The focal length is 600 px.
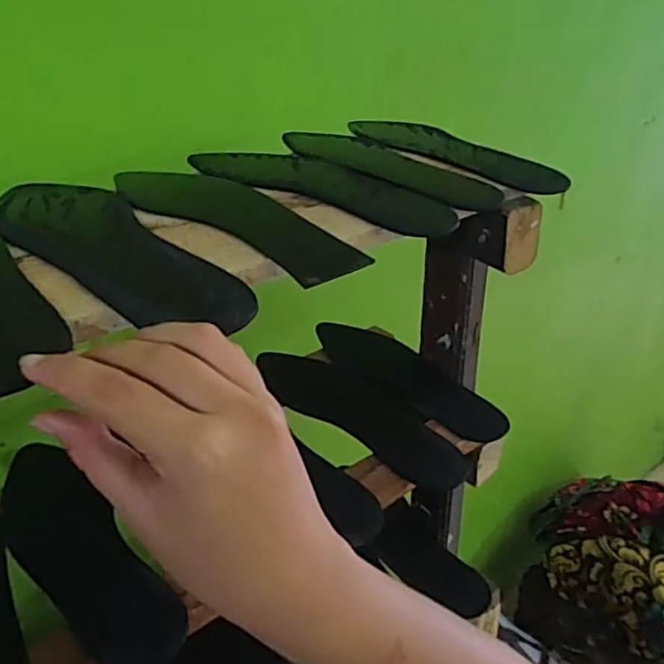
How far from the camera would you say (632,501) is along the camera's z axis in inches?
55.03

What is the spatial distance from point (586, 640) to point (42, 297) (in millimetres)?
1444

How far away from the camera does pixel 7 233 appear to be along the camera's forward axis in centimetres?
34.2

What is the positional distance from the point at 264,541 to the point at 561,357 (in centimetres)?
135.7

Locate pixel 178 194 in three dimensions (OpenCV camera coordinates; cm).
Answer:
(-10.6, -9.5, 40.2)

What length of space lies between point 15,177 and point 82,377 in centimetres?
39.8

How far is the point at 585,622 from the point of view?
1.366m

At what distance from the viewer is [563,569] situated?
1.404 metres

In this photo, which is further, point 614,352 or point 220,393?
point 614,352

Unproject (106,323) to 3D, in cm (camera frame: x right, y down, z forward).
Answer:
(-10.7, -0.5, 28.2)

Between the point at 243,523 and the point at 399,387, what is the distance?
399 millimetres

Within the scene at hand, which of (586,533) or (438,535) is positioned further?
(586,533)

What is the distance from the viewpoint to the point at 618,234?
4.171 feet

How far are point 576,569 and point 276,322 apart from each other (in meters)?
1.029

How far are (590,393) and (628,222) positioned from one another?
0.467 metres

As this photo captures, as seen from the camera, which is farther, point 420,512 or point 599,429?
point 599,429

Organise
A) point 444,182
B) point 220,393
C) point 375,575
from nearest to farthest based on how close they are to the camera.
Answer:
point 220,393 → point 375,575 → point 444,182

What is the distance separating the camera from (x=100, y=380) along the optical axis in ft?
0.692

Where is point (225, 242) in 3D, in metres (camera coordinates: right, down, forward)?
(-0.061, -0.052, 0.340)

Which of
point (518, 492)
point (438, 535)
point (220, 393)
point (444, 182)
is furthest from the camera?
point (518, 492)

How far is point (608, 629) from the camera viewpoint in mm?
1340

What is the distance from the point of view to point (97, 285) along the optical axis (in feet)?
0.968

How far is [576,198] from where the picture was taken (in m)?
1.207
